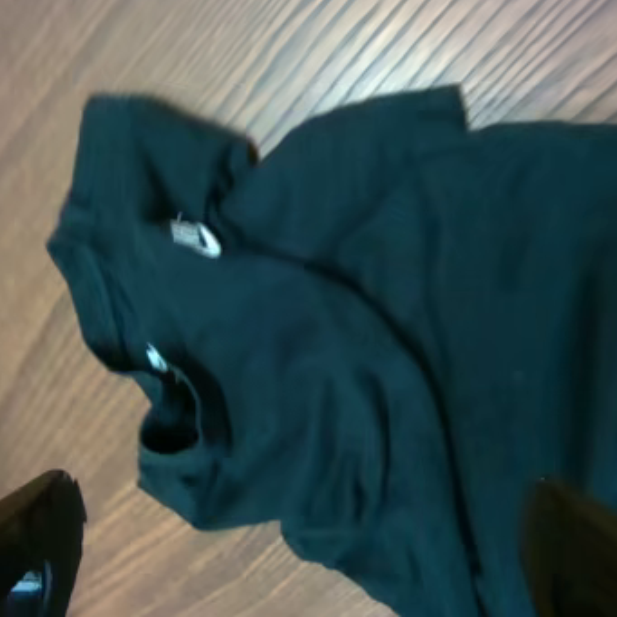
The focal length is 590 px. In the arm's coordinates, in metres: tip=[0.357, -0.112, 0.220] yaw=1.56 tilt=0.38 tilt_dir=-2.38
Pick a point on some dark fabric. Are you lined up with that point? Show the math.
Dark fabric: at (418, 339)
Where the gripper would land: (417, 290)
Error right in the picture ≈ 0.002 m
Error up in the picture ≈ -0.026 m
Picture right, in the arm's axes = (cos(yaw), sin(yaw)) = (cos(1.56), sin(1.56)) = (0.011, 1.000)
Picture up, in the arm's axes = (-sin(yaw), cos(yaw)) = (-1.000, 0.011)
Move = error right · picture right + error up · picture up = 0.002 · (0.011, 1.000) + (-0.026) · (-1.000, 0.011) = (0.026, 0.002) m
Goal = tip + move = (0.357, -0.112) + (0.026, 0.002) = (0.383, -0.110) m
Length of the move = √(0.026² + 0.002²) = 0.026 m
Lined up (within 0.02 m)? 0.026 ≥ 0.02, so no
